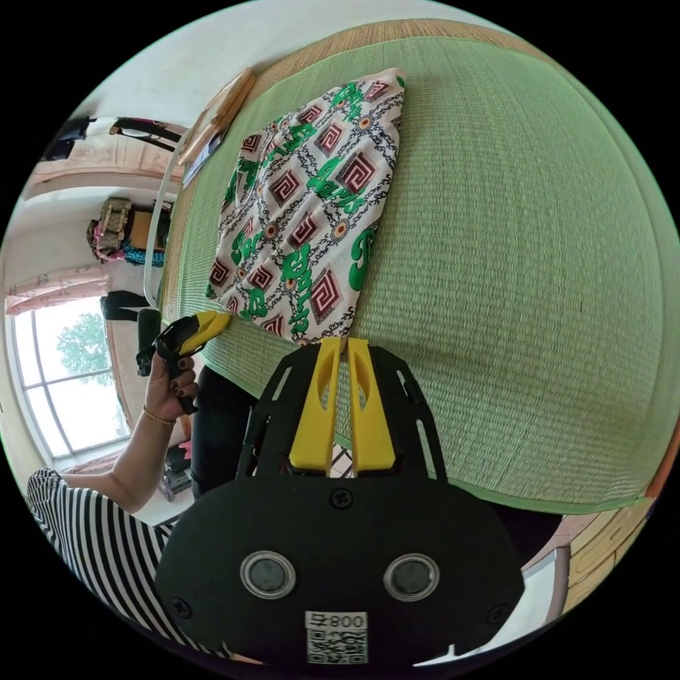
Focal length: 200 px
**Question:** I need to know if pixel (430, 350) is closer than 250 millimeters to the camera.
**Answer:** yep

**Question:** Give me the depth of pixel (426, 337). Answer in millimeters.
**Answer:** Its depth is about 121 millimeters.

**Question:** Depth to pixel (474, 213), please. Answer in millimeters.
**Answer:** About 96 millimeters from the camera.

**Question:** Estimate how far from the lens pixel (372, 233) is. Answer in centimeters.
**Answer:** Close to 13.0 centimeters.

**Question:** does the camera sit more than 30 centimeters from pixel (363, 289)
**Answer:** nope

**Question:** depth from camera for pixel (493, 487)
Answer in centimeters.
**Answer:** 9.4 centimeters or so.

